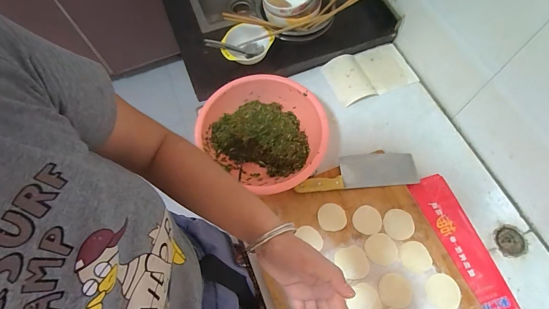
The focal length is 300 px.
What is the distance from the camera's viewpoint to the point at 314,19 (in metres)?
0.78

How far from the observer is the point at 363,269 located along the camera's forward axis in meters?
0.62

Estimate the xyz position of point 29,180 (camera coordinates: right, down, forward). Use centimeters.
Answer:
(-16.7, 1.8, 20.6)

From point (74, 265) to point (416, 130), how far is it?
0.76m

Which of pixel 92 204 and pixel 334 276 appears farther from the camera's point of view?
pixel 334 276

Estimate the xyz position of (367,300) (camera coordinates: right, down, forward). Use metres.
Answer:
(0.183, 0.287, 0.596)

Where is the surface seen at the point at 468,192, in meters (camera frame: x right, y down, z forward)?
(0.449, 0.089, 0.701)

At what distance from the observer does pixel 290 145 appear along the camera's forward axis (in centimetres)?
71.3

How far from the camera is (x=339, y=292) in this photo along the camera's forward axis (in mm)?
296

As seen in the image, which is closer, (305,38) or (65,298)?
(65,298)

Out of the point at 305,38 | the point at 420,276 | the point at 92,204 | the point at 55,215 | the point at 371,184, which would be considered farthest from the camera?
the point at 305,38

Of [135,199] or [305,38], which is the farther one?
[305,38]

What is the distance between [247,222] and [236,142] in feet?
1.37

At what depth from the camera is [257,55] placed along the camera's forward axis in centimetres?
77.7

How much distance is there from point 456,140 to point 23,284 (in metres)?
0.85

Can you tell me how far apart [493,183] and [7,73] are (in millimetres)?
873

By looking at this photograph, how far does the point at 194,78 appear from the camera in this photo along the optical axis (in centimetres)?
82.2

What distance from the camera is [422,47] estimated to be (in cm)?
83.1

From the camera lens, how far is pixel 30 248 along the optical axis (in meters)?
0.20

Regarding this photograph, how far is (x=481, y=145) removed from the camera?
2.343 feet

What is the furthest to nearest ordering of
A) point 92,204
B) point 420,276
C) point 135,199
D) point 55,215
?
point 420,276 → point 135,199 → point 92,204 → point 55,215

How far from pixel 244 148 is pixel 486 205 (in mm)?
574

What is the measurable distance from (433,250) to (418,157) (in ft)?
0.72
